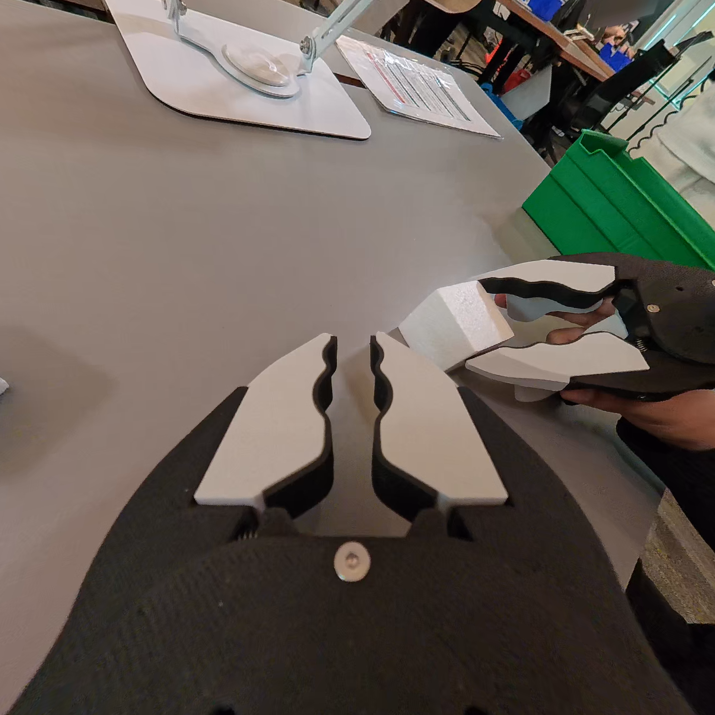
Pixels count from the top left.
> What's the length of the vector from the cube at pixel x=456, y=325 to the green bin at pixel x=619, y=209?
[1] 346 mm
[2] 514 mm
1
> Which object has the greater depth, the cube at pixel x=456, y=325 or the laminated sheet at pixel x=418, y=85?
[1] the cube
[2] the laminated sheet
2
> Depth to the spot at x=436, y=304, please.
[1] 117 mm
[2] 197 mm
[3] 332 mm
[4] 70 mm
2
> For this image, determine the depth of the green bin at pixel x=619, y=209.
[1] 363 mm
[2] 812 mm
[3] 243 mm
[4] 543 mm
1
